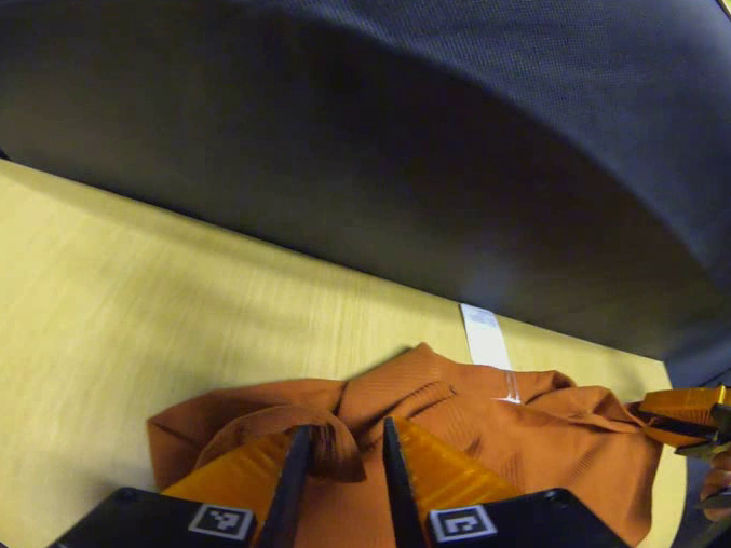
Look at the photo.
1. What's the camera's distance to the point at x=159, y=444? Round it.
About 0.12 meters.
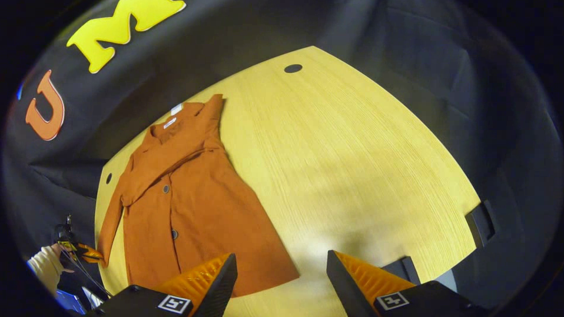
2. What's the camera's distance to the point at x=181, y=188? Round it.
About 0.36 meters.
